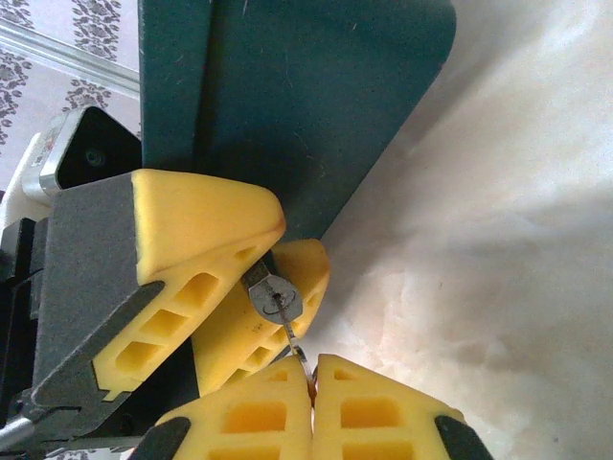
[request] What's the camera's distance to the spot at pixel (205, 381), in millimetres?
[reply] 122
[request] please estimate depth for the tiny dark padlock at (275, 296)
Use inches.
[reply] 4.4
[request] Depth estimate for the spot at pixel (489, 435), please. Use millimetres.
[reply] 95
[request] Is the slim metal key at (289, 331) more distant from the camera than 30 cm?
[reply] no
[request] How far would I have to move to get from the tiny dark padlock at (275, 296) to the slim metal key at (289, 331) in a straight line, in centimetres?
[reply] 1.5
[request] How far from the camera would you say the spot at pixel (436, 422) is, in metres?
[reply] 0.062
